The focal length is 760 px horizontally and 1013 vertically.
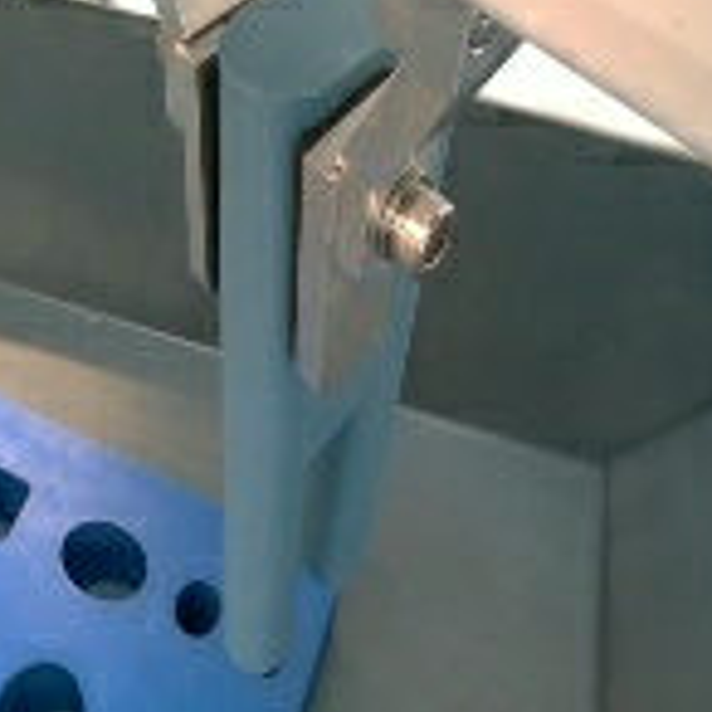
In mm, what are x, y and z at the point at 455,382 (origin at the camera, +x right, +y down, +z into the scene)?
(60, 13, 477)

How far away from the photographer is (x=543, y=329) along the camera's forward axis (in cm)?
45.1

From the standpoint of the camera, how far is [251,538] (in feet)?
0.63

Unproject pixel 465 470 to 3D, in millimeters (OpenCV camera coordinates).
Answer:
(65, 53, 473)

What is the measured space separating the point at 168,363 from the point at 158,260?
50 millimetres

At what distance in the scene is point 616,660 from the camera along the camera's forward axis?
0.41m

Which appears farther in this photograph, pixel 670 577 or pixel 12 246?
pixel 12 246

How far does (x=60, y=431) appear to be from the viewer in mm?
390

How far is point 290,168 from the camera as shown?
12.5cm

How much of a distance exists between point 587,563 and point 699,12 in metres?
0.41

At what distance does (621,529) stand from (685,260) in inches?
4.62

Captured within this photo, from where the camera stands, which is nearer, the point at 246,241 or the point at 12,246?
the point at 246,241

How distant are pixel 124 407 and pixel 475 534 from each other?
0.22 meters

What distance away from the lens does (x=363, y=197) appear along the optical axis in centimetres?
12.0

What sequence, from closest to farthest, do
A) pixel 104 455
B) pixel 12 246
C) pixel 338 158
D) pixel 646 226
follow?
pixel 338 158, pixel 104 455, pixel 646 226, pixel 12 246

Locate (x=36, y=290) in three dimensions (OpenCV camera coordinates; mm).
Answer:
(-217, -34, 498)

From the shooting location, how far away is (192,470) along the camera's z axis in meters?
0.45

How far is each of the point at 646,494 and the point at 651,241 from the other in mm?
110

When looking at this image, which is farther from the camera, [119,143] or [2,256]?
[2,256]

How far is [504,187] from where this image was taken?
0.42 meters

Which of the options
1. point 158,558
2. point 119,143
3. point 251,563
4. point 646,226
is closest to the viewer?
point 251,563

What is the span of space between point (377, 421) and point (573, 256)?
25.1 centimetres

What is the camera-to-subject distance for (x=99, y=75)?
426 millimetres
